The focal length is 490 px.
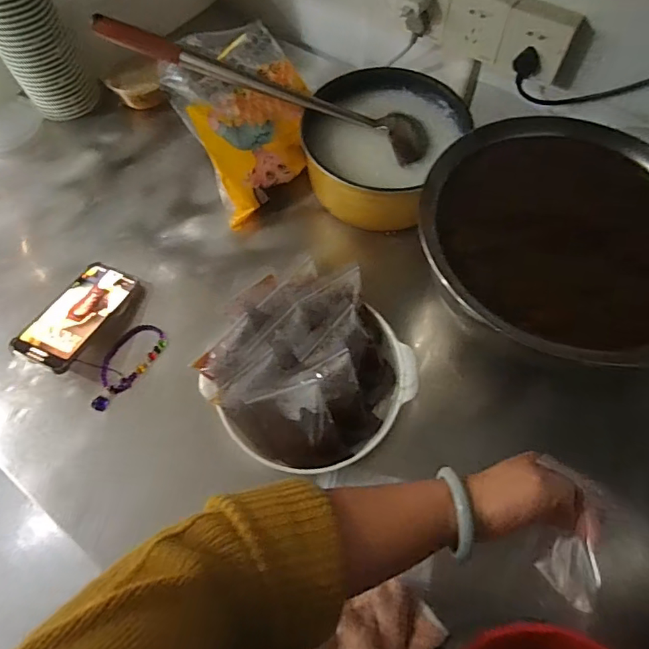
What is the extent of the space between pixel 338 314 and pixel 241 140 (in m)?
0.29

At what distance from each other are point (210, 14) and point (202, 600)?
0.99 meters

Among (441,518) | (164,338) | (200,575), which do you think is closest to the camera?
(200,575)

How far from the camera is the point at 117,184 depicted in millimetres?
757

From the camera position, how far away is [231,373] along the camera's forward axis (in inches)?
21.92

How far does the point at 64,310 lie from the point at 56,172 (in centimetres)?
29.1

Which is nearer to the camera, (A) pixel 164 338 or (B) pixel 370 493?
(B) pixel 370 493

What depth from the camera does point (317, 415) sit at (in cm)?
53.4

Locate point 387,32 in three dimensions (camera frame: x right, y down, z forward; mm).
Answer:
(103, -479, 756)

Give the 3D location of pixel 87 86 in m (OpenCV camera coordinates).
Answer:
(-0.400, -0.401, 0.780)

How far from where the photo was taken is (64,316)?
2.011ft

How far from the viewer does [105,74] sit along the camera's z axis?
0.78 m

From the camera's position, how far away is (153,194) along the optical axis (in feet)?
2.44

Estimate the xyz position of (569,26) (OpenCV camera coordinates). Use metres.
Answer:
(0.312, -0.379, 0.591)

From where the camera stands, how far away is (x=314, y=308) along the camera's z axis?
57.6 cm

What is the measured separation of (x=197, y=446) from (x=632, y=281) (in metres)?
0.53

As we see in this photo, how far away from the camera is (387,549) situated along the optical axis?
1.166 feet

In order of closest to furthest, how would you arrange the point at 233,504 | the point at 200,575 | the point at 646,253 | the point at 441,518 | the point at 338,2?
1. the point at 200,575
2. the point at 233,504
3. the point at 441,518
4. the point at 646,253
5. the point at 338,2

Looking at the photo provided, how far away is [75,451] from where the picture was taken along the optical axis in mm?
561

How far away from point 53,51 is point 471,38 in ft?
2.09

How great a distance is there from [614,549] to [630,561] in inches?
0.98

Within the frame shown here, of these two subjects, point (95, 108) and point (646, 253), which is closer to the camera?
point (646, 253)

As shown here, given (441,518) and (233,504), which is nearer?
(233,504)
